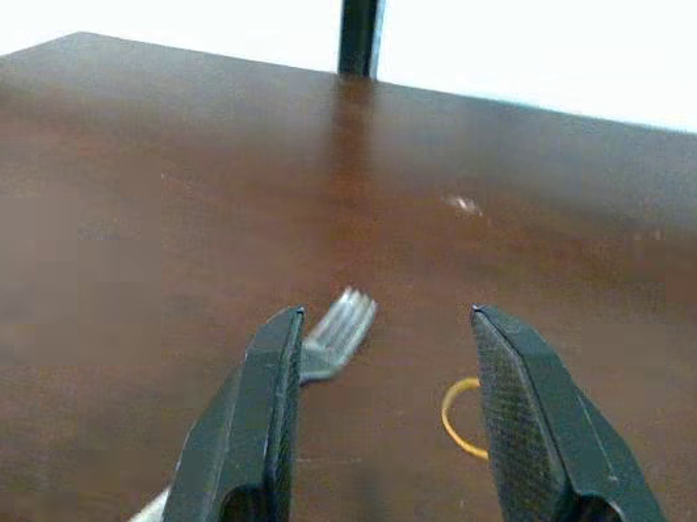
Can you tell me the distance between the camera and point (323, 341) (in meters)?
0.267

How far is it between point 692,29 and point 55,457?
27.36 inches

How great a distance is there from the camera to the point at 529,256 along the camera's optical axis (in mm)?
346

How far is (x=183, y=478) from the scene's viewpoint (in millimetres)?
69

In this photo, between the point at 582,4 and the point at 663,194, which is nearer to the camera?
the point at 663,194

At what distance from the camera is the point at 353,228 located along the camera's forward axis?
35.3cm

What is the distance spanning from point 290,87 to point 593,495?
55.4 cm

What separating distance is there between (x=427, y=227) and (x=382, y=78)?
0.416m

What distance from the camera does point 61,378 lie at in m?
0.237

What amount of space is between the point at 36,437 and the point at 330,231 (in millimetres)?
200

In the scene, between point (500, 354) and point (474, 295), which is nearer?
point (500, 354)

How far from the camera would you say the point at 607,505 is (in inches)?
2.58

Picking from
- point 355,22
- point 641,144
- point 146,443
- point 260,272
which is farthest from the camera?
point 355,22

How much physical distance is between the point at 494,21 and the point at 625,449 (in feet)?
2.151

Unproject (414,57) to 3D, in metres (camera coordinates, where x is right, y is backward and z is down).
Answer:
(0.086, -0.687, -0.266)

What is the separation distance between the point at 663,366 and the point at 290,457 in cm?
26.0

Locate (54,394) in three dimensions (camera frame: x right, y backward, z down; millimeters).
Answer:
(-131, -231, 59)

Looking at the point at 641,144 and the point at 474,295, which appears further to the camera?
the point at 641,144

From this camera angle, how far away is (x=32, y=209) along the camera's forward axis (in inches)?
13.42

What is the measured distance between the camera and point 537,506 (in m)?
0.075

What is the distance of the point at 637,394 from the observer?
259 millimetres

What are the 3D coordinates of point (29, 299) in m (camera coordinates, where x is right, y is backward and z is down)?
(-0.169, -0.274, 0.021)

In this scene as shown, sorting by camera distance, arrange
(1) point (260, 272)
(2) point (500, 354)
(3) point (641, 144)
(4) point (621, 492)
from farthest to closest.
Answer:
(3) point (641, 144)
(1) point (260, 272)
(2) point (500, 354)
(4) point (621, 492)
